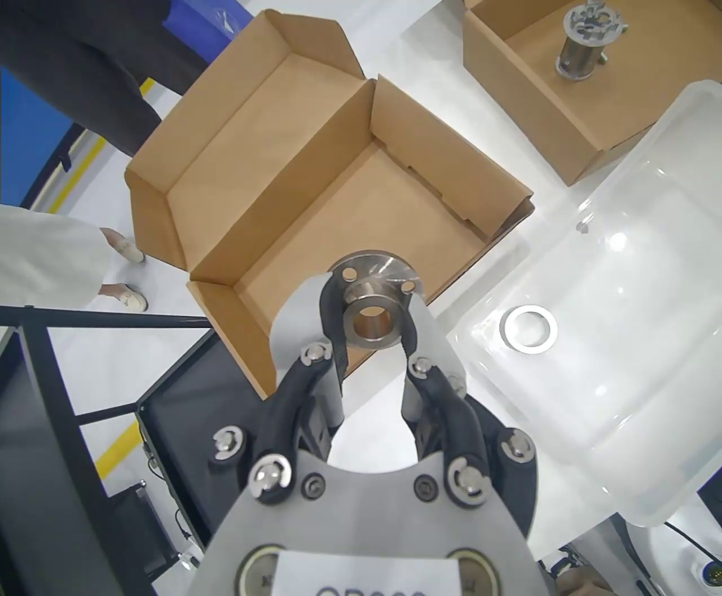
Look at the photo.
Query: depth of the metal flanged bushing seen at (372, 294)
Tell me briefly.
Result: 12.9 centimetres or so.
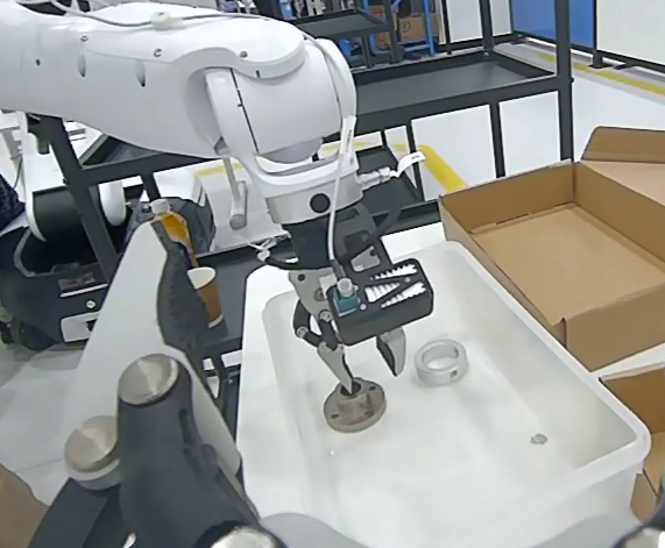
Query: depth of the surface at (395, 342)
Tell me briefly.
Result: 50.2 centimetres or so.
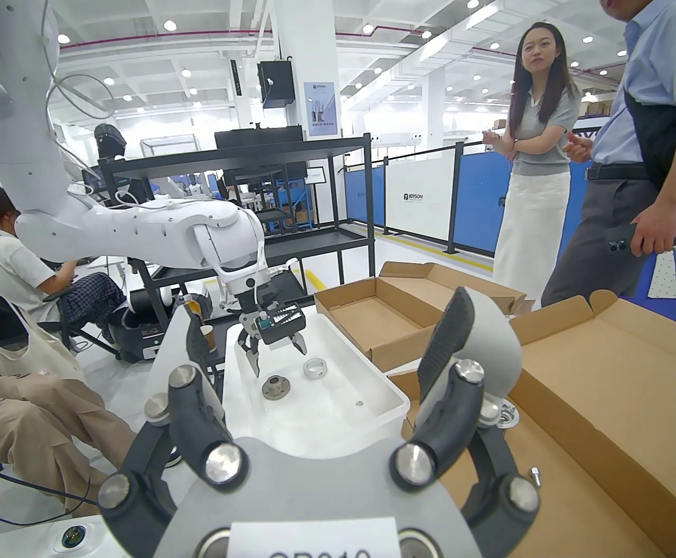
Query: depth of the surface at (540, 461)
Tell me briefly.
Result: 30.3 centimetres or so.
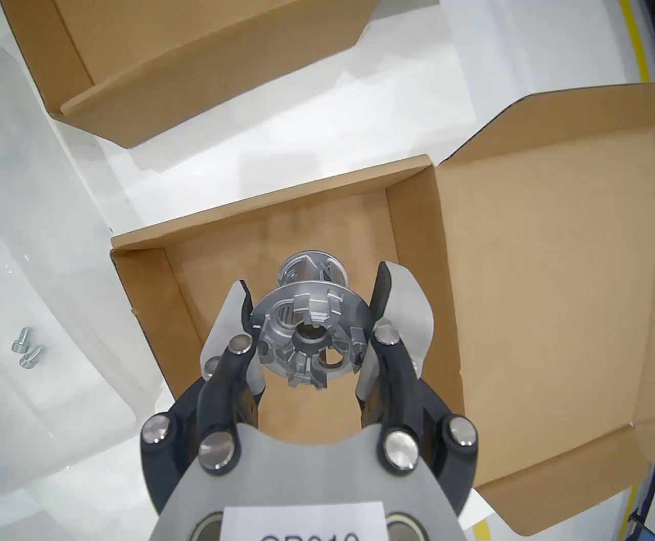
Query: depth of the grey cast metal hub seen at (312, 328)
Tell me briefly.
Result: 11.4 centimetres or so.
